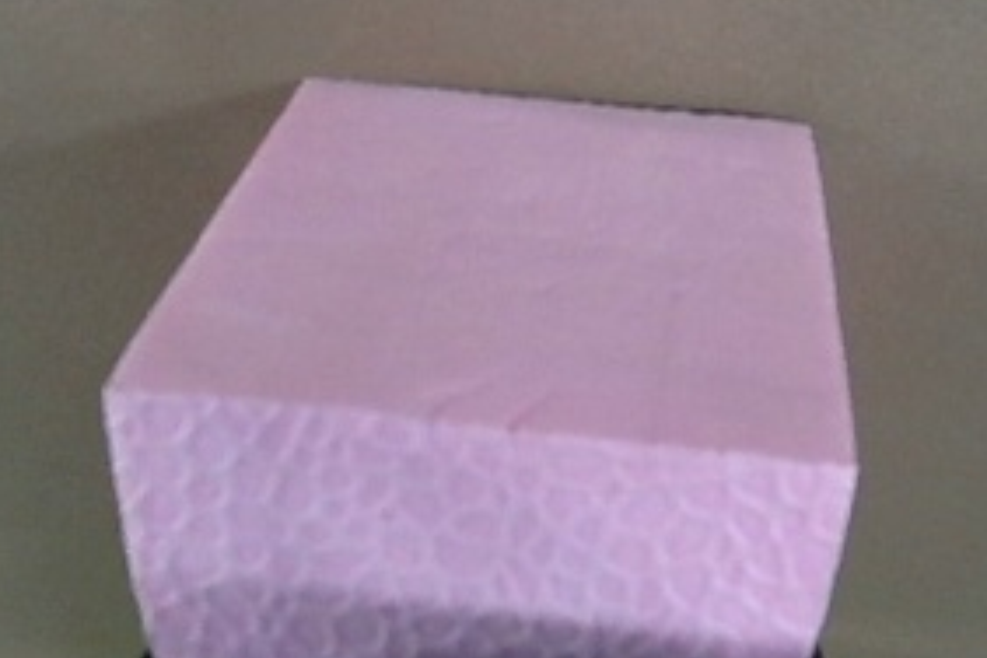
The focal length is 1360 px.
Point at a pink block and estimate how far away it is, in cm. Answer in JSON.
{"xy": [484, 425], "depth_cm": 10.5}
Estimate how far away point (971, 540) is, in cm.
18.6
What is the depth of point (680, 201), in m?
0.14
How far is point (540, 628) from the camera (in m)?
0.12
